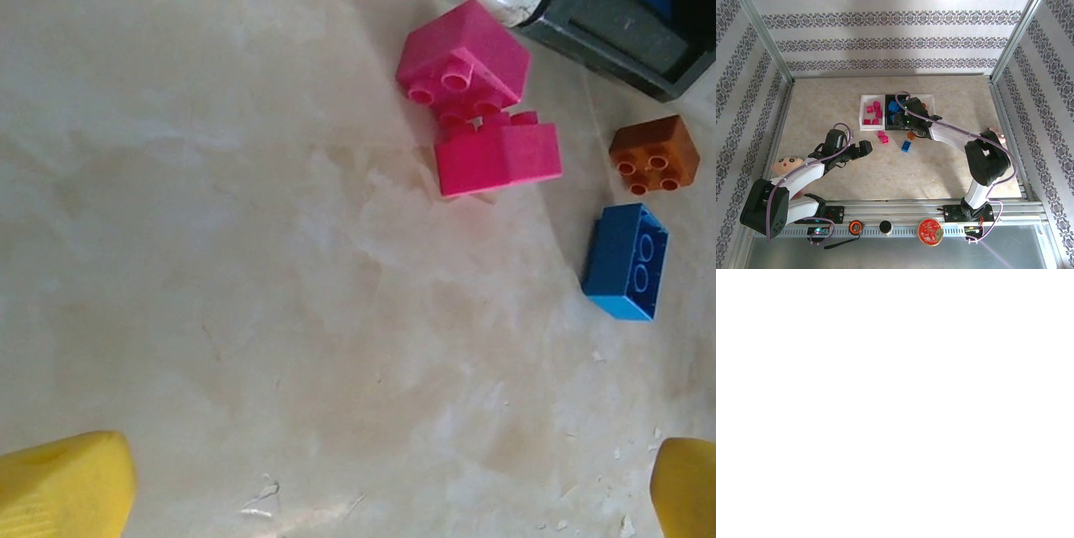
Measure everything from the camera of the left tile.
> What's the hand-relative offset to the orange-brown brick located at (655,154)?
Right: 0.129m, up: 0.012m, forward: 0.185m.
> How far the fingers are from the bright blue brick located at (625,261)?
0.184m.
